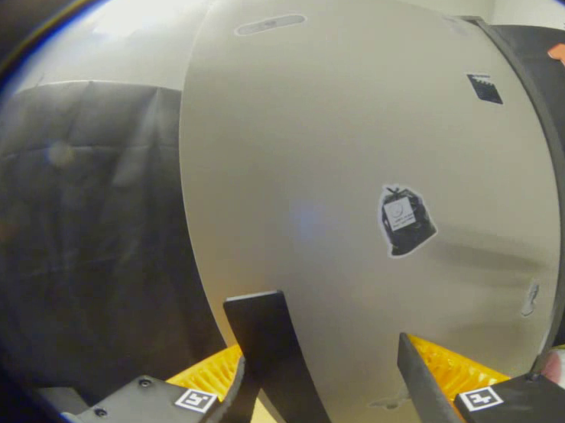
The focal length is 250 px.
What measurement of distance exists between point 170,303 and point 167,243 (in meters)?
0.209

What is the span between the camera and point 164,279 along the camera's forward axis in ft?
2.275

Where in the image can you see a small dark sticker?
[405,221]

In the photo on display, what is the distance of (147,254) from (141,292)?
130 mm

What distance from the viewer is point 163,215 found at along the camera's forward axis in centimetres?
72.9

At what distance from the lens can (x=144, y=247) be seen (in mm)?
667

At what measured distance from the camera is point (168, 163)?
758 mm

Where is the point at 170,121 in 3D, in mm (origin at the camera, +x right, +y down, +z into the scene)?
(-408, -359, 760)

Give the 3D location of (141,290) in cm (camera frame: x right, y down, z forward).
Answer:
(-43.7, 24.1, 62.6)

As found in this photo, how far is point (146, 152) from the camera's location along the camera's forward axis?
0.698m

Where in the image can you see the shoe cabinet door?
(338, 207)

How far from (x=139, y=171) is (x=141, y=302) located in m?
0.438

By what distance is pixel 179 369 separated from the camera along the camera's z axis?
2.030 ft

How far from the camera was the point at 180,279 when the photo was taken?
0.737 m

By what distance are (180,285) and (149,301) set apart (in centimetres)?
12.7

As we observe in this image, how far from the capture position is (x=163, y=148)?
74.4 centimetres

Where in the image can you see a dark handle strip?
(277, 360)
